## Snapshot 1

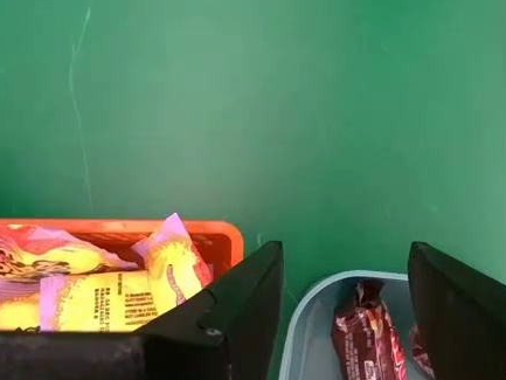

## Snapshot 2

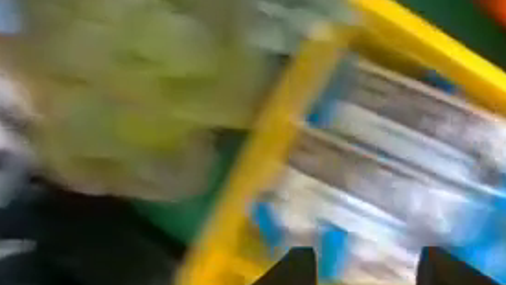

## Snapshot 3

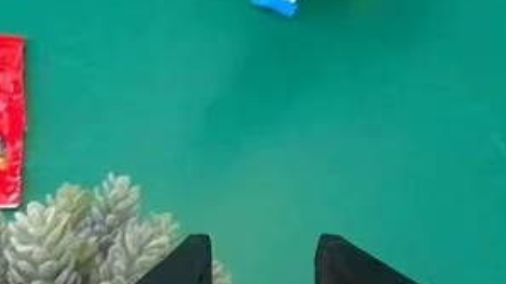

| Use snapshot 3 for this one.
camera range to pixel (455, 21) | 46.1 cm. |
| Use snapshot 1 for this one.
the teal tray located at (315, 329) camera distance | 19.9 cm. |
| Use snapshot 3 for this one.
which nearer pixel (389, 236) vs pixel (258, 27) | Pixel (389, 236). |
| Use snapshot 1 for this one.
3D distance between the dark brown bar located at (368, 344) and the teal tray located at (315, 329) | 3.3 cm. |
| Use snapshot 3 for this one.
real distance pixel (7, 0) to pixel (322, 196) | 26.4 cm. |
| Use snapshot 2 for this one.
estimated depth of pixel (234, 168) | 21.1 cm. |
